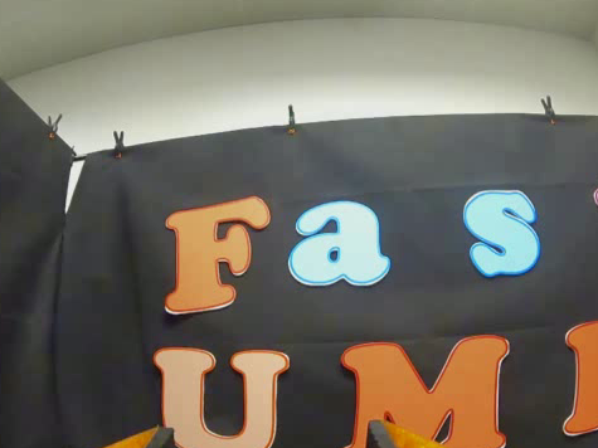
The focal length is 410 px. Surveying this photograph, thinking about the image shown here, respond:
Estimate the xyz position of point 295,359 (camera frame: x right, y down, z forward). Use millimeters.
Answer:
(-4, 299, 744)

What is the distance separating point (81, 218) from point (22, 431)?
0.63 m

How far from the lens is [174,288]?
0.85m

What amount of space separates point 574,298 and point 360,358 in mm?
497

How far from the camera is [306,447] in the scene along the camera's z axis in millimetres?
662

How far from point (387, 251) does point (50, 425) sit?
2.802 feet

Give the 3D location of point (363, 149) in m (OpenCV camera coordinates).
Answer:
(0.162, -0.213, 0.985)

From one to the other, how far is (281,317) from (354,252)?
21.6 centimetres

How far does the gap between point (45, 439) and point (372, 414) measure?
68.2 cm

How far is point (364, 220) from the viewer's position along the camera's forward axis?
86.9cm

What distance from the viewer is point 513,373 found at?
2.181 feet

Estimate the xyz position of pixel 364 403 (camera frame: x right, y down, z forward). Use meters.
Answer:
(0.129, 0.378, 0.678)

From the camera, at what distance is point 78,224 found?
94.1 centimetres

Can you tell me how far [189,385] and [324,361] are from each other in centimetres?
28.5

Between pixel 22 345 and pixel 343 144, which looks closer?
pixel 22 345

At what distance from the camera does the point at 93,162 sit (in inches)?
42.16

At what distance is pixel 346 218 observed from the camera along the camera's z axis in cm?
87.9

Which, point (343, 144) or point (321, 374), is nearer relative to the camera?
point (321, 374)

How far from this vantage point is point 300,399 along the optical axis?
706mm

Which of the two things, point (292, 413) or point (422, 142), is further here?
point (422, 142)

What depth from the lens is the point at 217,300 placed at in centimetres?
82.6
